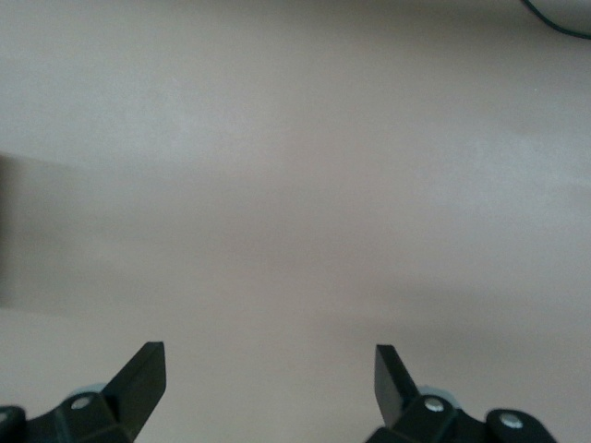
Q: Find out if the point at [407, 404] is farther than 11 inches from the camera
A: No
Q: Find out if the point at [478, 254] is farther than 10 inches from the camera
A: Yes
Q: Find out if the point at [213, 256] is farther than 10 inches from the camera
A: Yes
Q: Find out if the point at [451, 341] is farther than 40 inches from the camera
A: No
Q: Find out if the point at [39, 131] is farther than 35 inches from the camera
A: No
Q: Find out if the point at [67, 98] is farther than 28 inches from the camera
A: No
